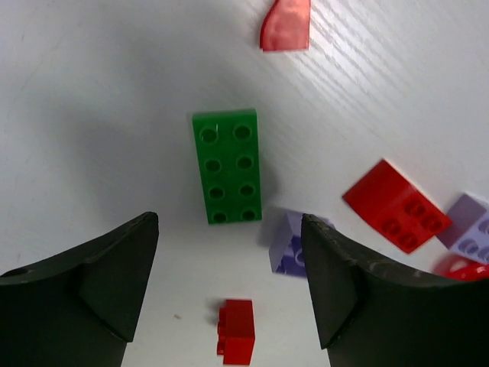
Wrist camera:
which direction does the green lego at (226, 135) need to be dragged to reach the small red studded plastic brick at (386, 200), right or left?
right
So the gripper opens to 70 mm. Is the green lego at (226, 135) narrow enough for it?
Yes.
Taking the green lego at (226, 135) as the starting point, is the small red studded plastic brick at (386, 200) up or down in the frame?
down
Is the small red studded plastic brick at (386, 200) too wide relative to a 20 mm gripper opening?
Yes.
